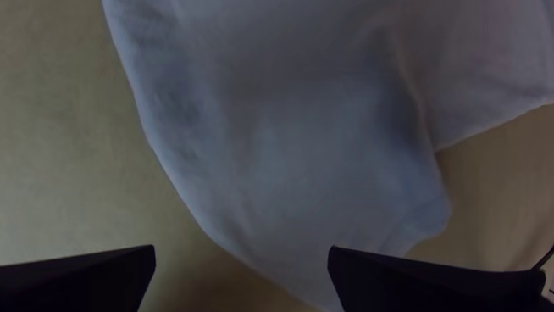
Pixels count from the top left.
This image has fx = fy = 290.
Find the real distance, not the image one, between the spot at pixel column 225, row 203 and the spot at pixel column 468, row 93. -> 21.6 cm.
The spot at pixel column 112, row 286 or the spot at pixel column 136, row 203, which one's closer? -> The spot at pixel column 112, row 286.
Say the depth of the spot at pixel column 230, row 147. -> 17.3 cm.
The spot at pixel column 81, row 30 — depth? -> 14.7 cm.
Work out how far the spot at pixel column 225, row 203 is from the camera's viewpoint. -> 17.7 cm.
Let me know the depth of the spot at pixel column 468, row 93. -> 20.7 cm.
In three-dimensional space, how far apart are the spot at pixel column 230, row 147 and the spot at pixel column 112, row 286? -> 11.6 cm.
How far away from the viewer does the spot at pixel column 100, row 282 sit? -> 6.1 cm.
